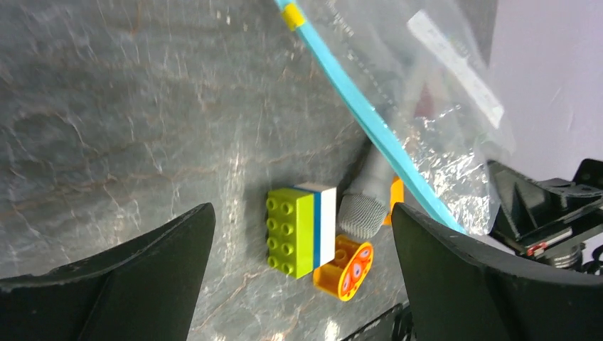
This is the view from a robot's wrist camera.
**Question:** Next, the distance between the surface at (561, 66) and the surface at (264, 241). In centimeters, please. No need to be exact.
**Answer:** Approx. 77 cm.

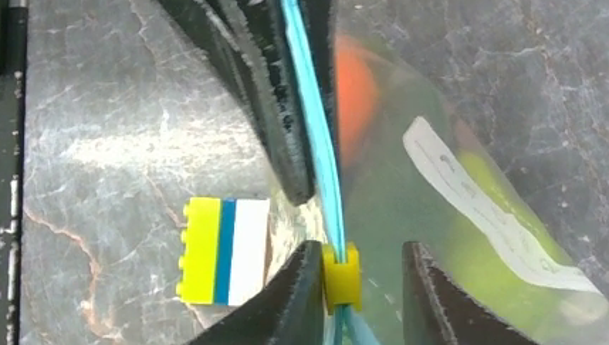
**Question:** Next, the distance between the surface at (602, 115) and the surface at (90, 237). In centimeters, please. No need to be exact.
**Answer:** Approx. 35 cm.

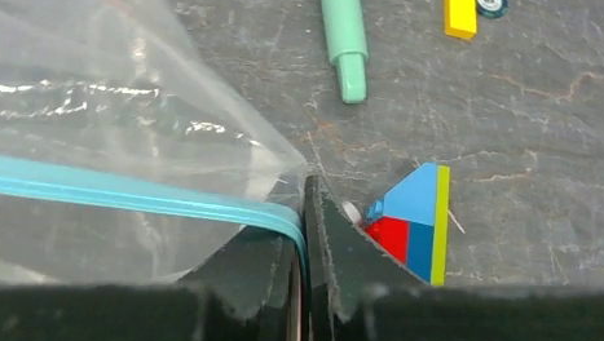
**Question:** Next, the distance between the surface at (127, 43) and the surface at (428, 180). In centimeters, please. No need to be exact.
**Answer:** Approx. 25 cm.

